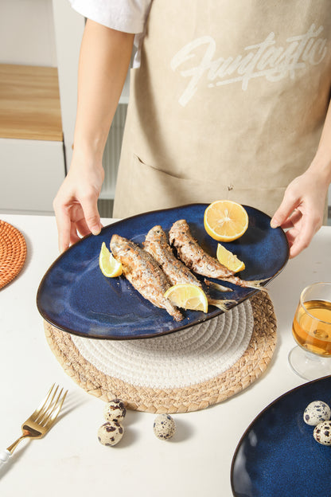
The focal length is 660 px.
Q1. the lemon slice at <225, 220> how wide
Roughly is fine. Don't use digits.
A1. six centimetres

Q2. Compute the norm of the vector from the braided jute trivet at <163, 357> to the lemon wedge at <188, 297>. Roughly is fine. Don't use digits.
A2. nine centimetres

Q3. What would the blue oval platter at <122, 304> measure tip to tip? Roughly is fine. Don't use digits.
A3. thirty-six centimetres

Q4. Actual length of the lemon wedge at <188, 297>, please. Roughly is fine. Don't use digits.
A4. six centimetres

